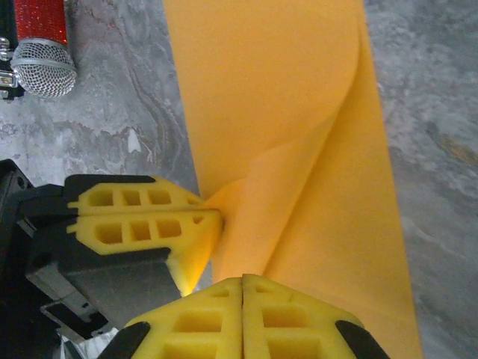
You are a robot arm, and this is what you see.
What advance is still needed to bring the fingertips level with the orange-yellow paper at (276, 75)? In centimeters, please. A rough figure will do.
5 centimeters along the approach axis.

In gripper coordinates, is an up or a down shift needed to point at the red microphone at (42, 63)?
Move up.

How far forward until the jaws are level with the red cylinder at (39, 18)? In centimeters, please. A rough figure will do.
22 centimeters in the pointing direction.

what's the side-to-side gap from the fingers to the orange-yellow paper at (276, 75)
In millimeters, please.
For the orange-yellow paper at (276, 75): 13 millimeters right.

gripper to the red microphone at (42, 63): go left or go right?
Left, that's it.

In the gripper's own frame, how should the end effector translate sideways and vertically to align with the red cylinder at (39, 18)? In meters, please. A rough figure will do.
Shift 0.18 meters left and 0.09 meters up.

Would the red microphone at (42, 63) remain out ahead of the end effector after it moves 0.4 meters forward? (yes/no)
No.

